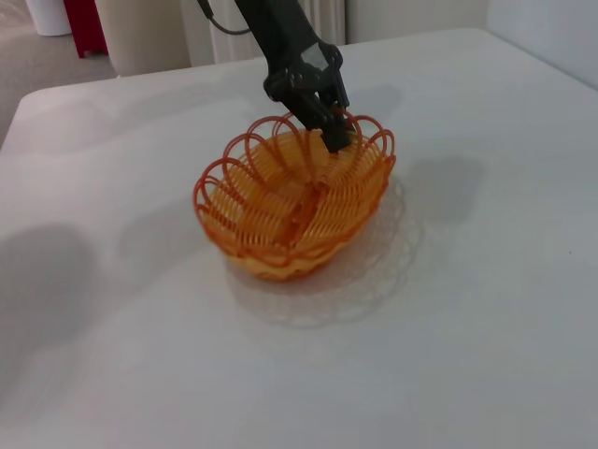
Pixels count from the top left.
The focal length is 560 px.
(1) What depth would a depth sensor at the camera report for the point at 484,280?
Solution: 374 mm
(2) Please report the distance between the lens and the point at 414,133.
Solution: 557 mm
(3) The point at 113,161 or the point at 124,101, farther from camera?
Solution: the point at 124,101
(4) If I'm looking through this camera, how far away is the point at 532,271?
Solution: 378 mm
